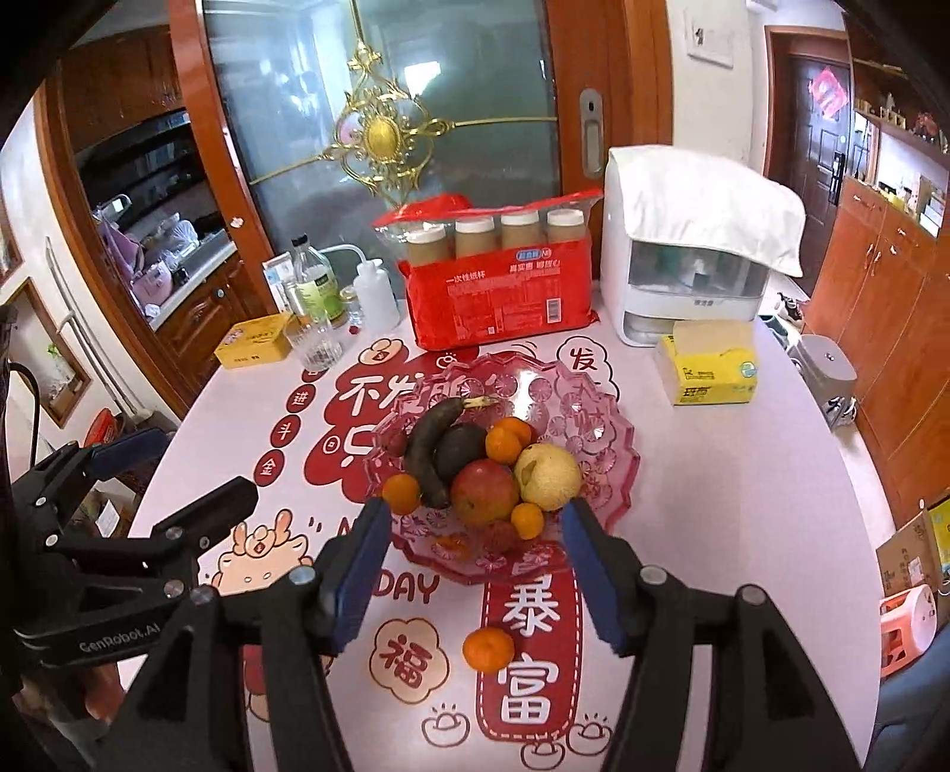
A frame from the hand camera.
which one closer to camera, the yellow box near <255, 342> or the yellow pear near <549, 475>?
yellow pear
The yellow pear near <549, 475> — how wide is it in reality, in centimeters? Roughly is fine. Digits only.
7
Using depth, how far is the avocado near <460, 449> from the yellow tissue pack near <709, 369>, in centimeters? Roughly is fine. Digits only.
33
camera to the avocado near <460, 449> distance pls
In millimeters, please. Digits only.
373
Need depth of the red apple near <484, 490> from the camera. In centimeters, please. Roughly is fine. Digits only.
33
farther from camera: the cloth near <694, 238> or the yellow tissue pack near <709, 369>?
yellow tissue pack
